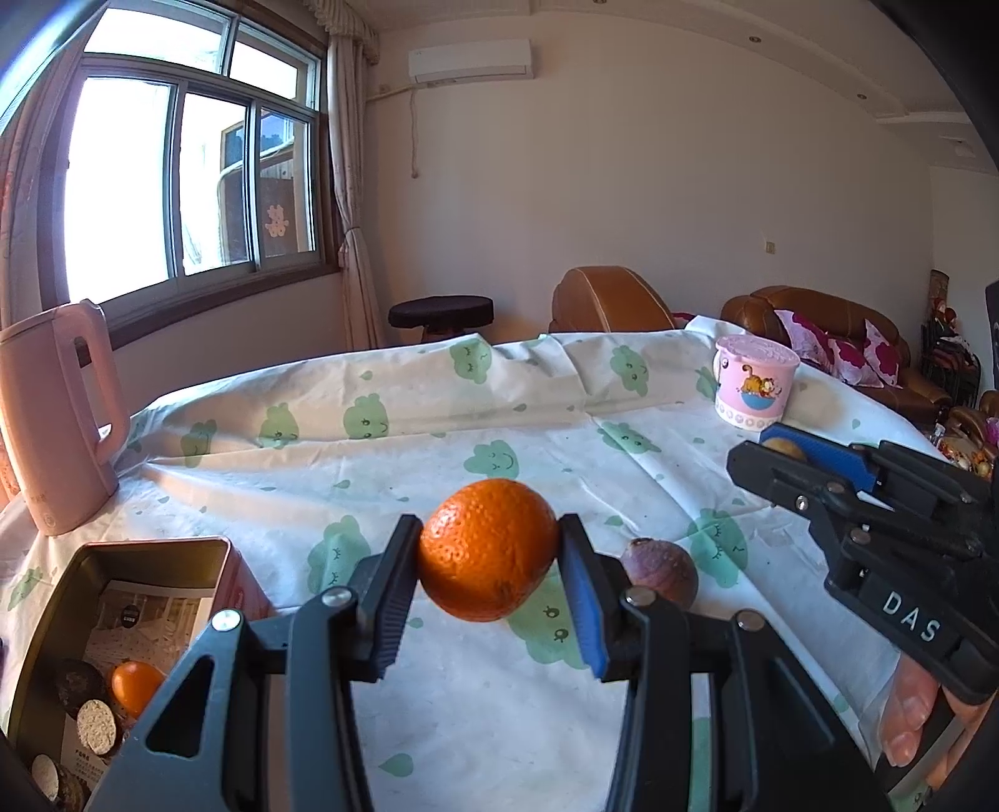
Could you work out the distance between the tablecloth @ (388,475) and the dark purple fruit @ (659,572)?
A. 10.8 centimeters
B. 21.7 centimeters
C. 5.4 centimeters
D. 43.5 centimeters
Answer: B
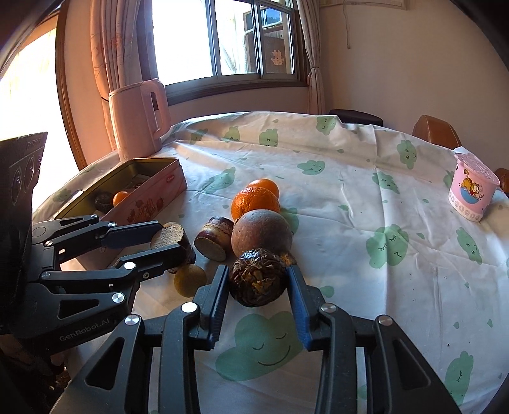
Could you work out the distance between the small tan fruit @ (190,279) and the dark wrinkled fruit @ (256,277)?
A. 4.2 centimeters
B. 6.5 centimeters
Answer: B
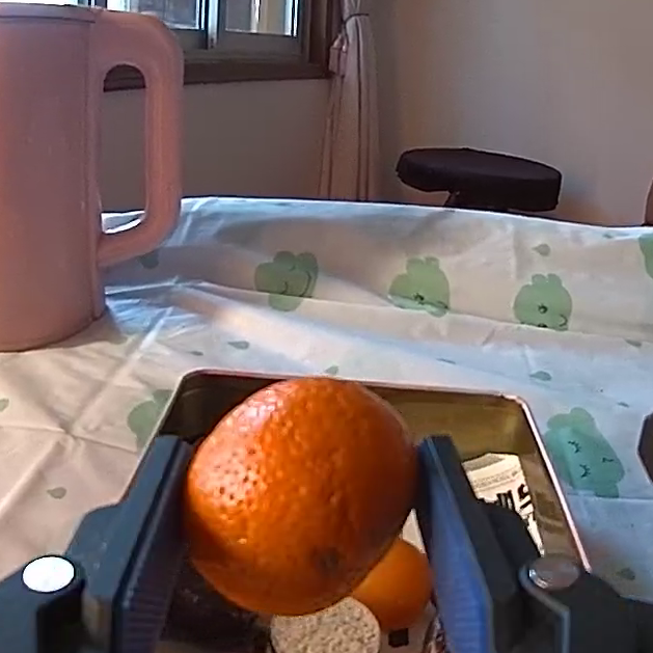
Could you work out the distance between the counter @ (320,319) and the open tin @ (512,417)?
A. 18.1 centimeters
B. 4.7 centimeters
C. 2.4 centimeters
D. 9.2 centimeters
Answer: A
